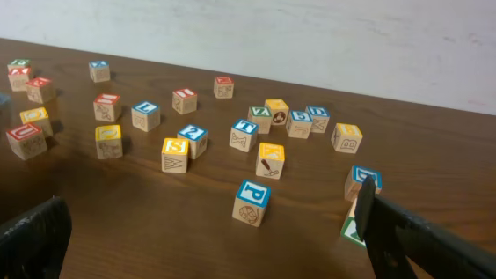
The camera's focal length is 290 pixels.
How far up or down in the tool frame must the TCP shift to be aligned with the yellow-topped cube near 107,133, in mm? down 91
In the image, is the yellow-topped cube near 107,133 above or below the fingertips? above
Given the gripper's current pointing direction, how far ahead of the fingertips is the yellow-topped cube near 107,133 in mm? 242
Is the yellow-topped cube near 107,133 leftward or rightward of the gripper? left
